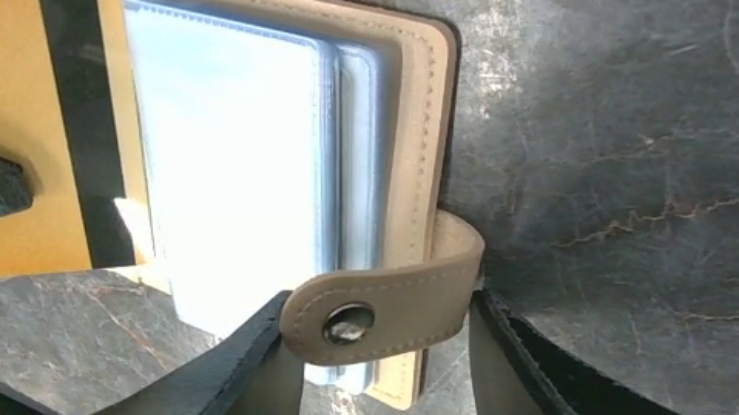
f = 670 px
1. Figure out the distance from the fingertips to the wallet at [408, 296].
~2.1 cm.
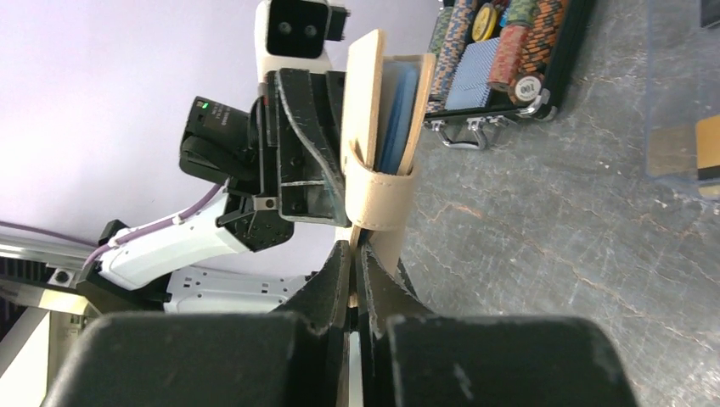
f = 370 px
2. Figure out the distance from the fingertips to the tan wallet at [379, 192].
~3.1 cm.
